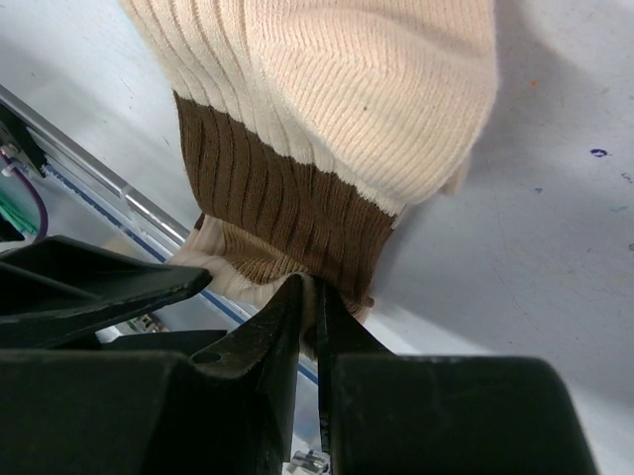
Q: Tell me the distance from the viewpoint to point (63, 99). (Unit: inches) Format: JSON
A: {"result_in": 7.8}
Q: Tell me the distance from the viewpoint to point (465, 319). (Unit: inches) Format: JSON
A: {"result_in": 4.9}
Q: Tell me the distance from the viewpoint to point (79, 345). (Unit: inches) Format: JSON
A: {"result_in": 6.3}
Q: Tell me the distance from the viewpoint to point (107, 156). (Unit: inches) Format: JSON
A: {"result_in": 8.8}
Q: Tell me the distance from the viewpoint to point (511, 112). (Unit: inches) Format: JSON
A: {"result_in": 2.7}
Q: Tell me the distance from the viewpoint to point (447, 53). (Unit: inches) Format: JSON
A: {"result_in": 2.2}
